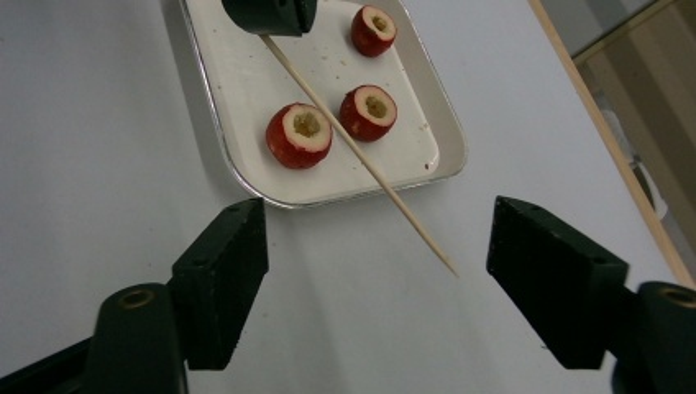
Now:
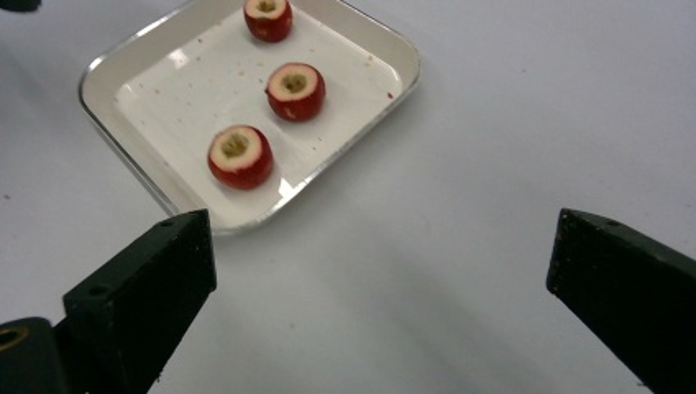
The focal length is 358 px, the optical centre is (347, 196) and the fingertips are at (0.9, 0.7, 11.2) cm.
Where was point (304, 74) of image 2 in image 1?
[386, 106]
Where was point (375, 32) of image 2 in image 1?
[443, 111]
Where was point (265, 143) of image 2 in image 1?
[330, 140]
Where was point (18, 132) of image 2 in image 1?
out of view
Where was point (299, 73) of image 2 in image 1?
[383, 102]
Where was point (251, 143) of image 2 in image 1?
[320, 132]
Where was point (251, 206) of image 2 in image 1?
[280, 182]
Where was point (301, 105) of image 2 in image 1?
[371, 129]
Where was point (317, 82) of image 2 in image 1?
[392, 121]
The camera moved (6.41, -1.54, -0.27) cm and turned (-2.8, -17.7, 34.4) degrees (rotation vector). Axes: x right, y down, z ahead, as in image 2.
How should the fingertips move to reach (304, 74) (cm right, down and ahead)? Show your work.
Same point in image 1: (386, 106)
Lens distortion: small
Corrected for the turn = (386, 106) rotated by (2.8, 17.7, -34.4) degrees = (430, 42)
Disparity in x = 430 - 304 = 126 px
Pixels from centre = 430 - 347 = 83 px
Depth = (focal length * move right - pixels from centre * move ahead) / disparity = (358 * 6.41 - 83 * (-0.27)) / 126 = (2294.78 - (-22.41)) / 126 = 2317.19 / 126 = 18.4 cm
Right of the camera = (x - centre x) * depth / focal length = (304 - 347) * 18.4 / 358 = -2.2 cm
Down from the camera = (y - centre y) * depth / focal length = (74 - 196) * 18.4 / 358 = -6.3 cm
Offset = (right, down, depth) - fingertips = (-2.2, -6.3, 18.4) - (0.9, 0.7, 11.2) = (-3.1, -7.0, 7.2) cm
Between the fingers? no
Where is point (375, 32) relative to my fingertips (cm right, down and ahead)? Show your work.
Same point in image 1: (443, 111)
Lens distortion: small
Corrected for the turn = (443, 111) rotated by (2.8, 17.7, -34.4) degrees = (488, 2)
Disparity in x = 488 - 375 = 113 px
Pixels from centre = 488 - 347 = 141 px
Depth = (focal length * move right - pixels from centre * move ahead) / disparity = (358 * 6.41 - 141 * (-0.27)) / 113 = (2294.78 - (-38.07)) / 113 = 2332.85 / 113 = 20.6 cm
Right of the camera = (x - centre x) * depth / focal length = (375 - 347) * 20.6 / 358 = 1.6 cm
Down from the camera = (y - centre y) * depth / focal length = (32 - 196) * 20.6 / 358 = -9.4 cm
Offset = (right, down, depth) - fingertips = (1.6, -9.4, 20.6) - (0.9, 0.7, 11.2) = (0.7, -10.1, 9.4) cm
Between the fingers? no
